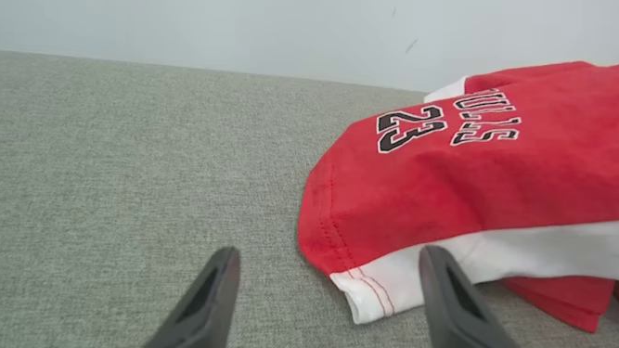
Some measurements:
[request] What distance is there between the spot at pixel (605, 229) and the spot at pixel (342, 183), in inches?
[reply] Roughly 4.1 inches.
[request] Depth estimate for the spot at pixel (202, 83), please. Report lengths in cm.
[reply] That's 33.9 centimetres.
